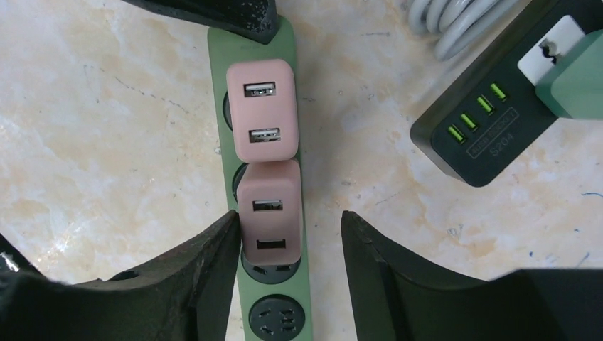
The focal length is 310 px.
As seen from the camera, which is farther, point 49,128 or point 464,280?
point 49,128

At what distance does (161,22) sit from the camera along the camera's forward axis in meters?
0.183

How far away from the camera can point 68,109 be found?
19.4 cm

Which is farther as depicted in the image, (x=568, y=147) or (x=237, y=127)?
(x=568, y=147)

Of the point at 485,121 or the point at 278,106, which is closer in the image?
the point at 278,106

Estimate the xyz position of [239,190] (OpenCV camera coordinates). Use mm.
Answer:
(-26, 7, 128)

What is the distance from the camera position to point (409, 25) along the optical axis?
175 mm

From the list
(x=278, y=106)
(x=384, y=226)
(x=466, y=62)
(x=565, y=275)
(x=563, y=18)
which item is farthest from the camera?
(x=384, y=226)

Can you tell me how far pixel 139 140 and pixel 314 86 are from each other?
11.9 cm

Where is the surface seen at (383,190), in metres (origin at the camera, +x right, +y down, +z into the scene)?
(0.056, 0.012, 0.211)

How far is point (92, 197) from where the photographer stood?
0.209m

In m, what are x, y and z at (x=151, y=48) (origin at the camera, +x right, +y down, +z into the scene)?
(-0.091, -0.076, 0.186)

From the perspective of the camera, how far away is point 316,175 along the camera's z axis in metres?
0.207

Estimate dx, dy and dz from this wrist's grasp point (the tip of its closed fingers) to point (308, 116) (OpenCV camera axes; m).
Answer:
(0.009, -0.057, 0.049)

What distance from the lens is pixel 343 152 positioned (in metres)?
0.204

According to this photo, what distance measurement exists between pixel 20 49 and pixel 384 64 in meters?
0.223

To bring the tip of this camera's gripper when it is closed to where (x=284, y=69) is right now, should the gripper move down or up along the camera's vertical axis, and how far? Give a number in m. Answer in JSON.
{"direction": "up", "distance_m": 0.060}

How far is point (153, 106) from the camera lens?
0.195 m

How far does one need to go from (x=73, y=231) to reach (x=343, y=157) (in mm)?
196

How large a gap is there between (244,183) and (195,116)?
9.1 cm

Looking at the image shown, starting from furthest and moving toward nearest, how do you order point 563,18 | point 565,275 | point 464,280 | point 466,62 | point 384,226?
point 384,226
point 466,62
point 563,18
point 464,280
point 565,275

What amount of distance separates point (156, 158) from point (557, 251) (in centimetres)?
29.4

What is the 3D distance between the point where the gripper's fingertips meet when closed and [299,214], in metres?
0.015

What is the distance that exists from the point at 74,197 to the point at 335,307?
0.202 m

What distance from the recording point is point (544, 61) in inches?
6.38

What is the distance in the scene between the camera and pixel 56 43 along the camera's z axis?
0.606ft

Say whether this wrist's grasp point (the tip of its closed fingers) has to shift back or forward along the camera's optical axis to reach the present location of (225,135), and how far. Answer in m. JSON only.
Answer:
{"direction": "forward", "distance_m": 0.022}
